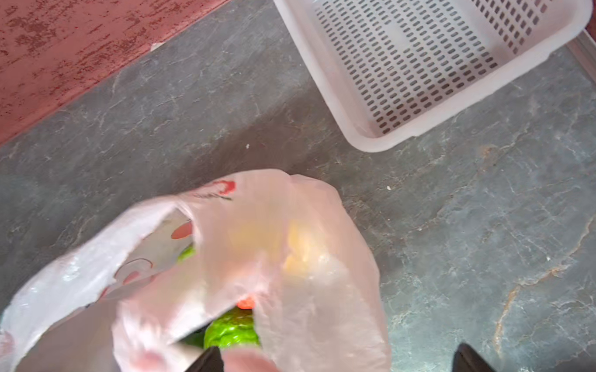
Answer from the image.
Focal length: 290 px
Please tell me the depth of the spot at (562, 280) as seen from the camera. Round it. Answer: Approximately 29cm
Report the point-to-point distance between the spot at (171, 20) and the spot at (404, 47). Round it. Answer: Approximately 46cm
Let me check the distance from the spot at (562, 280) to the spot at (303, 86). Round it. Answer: Approximately 42cm
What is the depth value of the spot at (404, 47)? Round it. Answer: Approximately 41cm
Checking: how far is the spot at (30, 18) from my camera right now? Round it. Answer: Approximately 55cm
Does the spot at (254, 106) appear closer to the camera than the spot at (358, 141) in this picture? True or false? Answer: False
